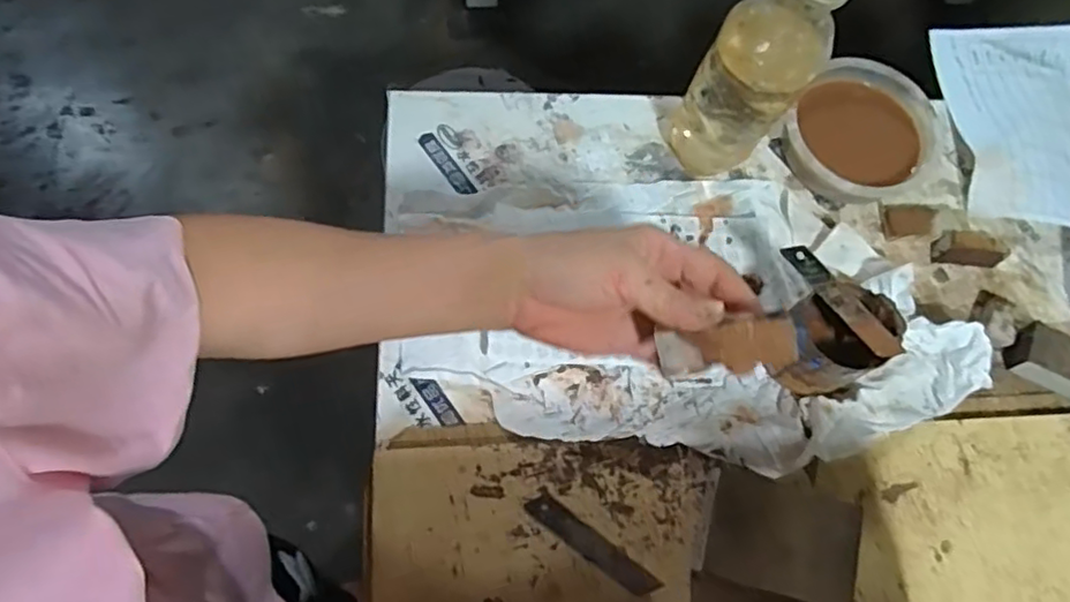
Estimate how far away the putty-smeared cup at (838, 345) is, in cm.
48.9
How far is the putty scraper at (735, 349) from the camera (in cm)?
35.6
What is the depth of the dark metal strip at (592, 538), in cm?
45.8
